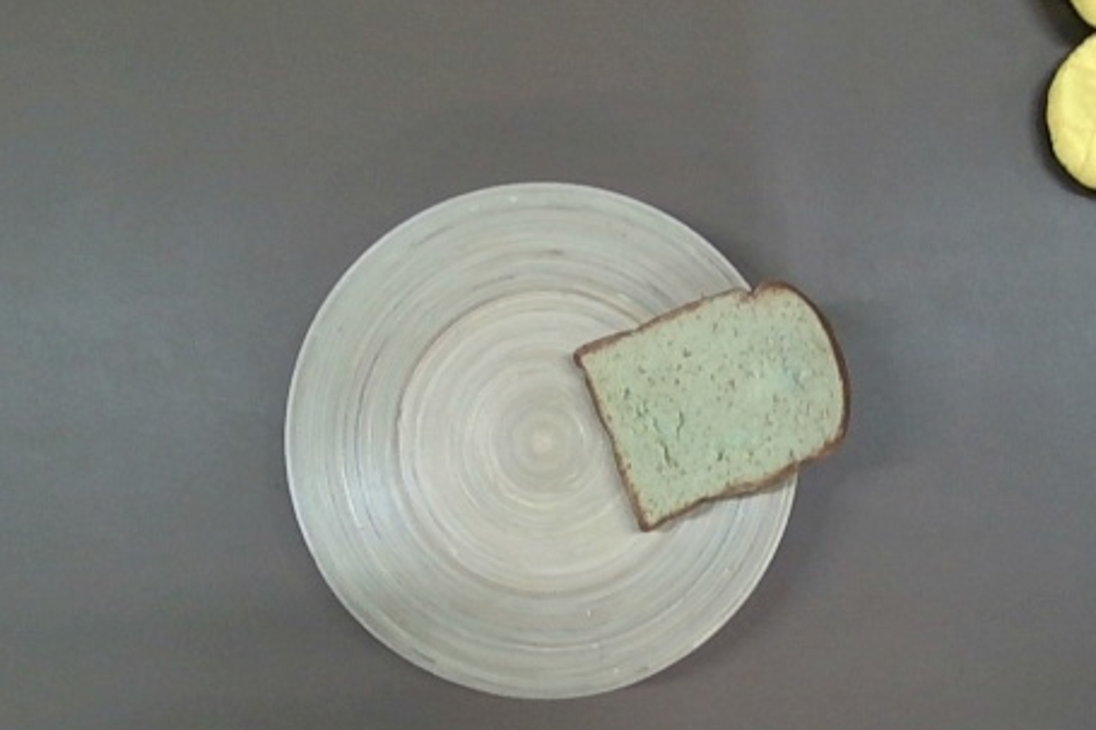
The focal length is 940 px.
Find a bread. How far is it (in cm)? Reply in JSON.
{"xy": [716, 401], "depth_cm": 52.4}
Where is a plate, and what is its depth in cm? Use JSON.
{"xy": [497, 545], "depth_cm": 57.5}
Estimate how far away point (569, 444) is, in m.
0.574
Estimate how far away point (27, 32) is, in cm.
58.1
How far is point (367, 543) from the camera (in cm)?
56.6
